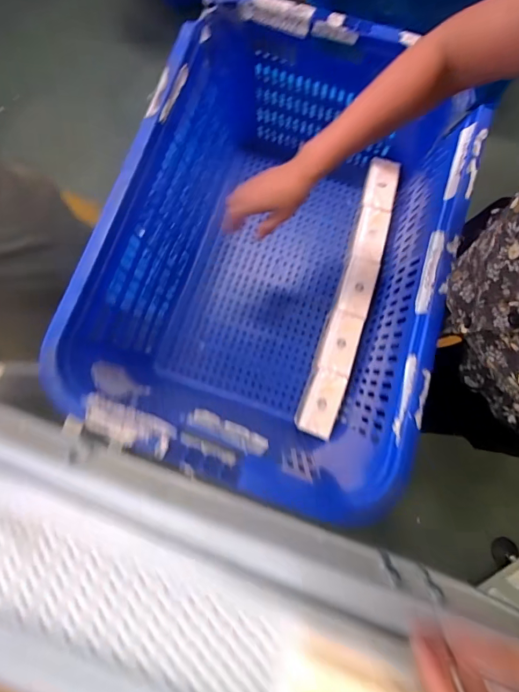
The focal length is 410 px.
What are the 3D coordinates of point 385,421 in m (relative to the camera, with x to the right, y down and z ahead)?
(0.177, 0.095, 0.596)

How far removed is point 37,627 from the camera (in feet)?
1.482

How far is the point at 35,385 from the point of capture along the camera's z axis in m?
0.672

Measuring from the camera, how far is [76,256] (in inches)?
42.44

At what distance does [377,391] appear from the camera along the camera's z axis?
26.03 inches

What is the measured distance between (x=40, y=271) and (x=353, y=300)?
0.698 metres

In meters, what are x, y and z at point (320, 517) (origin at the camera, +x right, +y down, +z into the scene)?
(0.076, 0.198, 0.554)

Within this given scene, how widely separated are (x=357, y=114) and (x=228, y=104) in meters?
0.496

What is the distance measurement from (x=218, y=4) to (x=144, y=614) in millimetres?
834

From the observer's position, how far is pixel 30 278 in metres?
0.890

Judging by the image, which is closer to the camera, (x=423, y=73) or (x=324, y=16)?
(x=423, y=73)

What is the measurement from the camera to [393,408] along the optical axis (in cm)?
58.2

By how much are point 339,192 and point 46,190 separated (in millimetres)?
778

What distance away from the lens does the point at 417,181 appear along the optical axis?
2.342 ft

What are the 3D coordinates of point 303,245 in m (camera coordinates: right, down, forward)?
(0.102, -0.239, 0.907)

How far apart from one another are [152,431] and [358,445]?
334mm

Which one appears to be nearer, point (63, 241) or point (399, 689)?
point (399, 689)

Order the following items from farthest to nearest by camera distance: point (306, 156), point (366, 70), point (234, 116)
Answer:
point (234, 116) > point (366, 70) > point (306, 156)

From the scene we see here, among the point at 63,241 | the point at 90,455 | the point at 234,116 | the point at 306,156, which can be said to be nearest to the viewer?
the point at 306,156

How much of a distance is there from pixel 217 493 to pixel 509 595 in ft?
3.347

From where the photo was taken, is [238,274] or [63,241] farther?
[63,241]

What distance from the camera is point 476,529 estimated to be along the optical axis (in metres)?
1.337

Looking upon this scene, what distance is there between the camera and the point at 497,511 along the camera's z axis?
1351 millimetres
